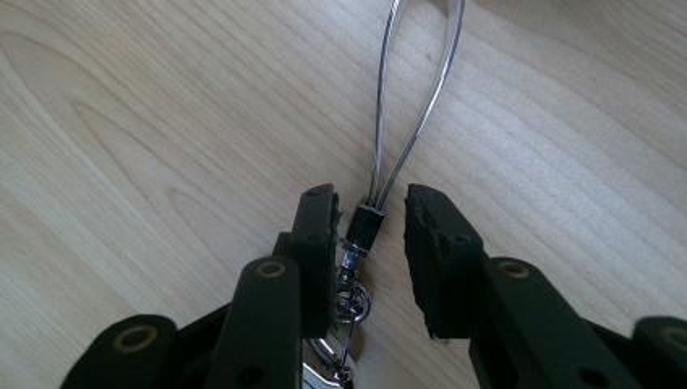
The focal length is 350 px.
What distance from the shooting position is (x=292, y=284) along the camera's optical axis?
0.219ft

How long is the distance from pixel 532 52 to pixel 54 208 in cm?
18.2

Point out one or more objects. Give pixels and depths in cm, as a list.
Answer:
- small black ferrule [365,227]: 9.1 cm

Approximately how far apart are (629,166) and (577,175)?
1.5 centimetres

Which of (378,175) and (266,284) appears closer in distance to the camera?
(266,284)

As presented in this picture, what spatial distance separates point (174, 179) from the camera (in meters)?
0.129

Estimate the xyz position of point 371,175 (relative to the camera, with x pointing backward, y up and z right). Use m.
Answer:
(-0.119, 0.007, 0.010)

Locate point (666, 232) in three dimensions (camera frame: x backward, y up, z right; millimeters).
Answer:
(-111, -12, 103)

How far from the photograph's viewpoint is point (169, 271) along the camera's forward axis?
0.133 meters

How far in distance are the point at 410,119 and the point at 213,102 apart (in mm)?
69

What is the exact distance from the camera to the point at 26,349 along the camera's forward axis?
0.474 feet

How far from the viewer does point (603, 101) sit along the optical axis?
0.109 m

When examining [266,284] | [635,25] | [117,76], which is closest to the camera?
[266,284]

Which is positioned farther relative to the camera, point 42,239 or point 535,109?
point 42,239

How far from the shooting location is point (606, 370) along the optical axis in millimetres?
46

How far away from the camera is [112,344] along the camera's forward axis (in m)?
0.055

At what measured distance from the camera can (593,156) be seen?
111 millimetres

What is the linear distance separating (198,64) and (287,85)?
0.033m
